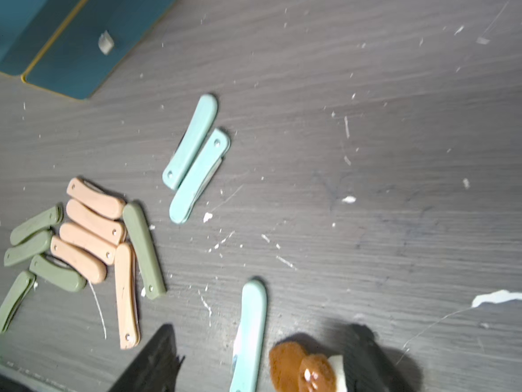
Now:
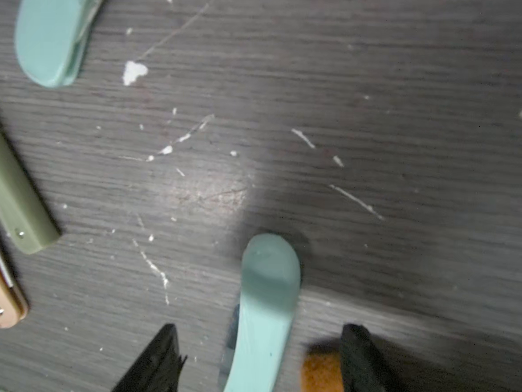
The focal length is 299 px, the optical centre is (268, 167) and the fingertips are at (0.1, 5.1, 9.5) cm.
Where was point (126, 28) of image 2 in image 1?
[206, 202]
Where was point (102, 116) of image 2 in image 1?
[193, 234]
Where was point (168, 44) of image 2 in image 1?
[220, 206]
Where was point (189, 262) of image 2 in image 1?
[221, 300]
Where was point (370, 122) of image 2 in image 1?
[287, 230]
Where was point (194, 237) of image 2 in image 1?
[224, 286]
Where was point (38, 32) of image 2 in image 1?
[178, 204]
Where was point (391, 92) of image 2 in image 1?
[292, 219]
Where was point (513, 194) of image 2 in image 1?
[338, 255]
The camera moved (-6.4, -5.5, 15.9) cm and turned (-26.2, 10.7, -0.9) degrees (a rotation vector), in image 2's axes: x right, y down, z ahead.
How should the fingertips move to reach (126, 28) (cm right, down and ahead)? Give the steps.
Match in image 1: (206, 202)
Lens distortion: small, but non-square pixels can throw off triangulation
Depth ≈ 10.3 cm
Right of the camera ≈ -4.9 cm
Down from the camera ≈ -4.5 cm
From the fingertips = (right, down, depth) − fingertips = (-4.9, -4.5, 10.3) − (0.1, 5.1, 9.5) = (-5.0, -9.6, 0.8) cm
Would closing now pinch that exact spot? no
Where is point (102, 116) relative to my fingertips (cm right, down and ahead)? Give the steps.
Match in image 1: (193, 234)
Lens distortion: small, but non-square pixels can throw off triangulation
Depth ≈ 11.6 cm
Right of the camera = (x − centre x) × depth / focal length = (102 − 268) × 11.6 / 299 = -6.4 cm
Down from the camera = (y − centre y) × depth / focal length = (116 − 167) × 11.6 / 299 = -2.0 cm
From the fingertips = (right, down, depth) − fingertips = (-6.4, -2.0, 11.6) − (0.1, 5.1, 9.5) = (-6.5, -7.1, 2.1) cm
Would closing now pinch that exact spot? no
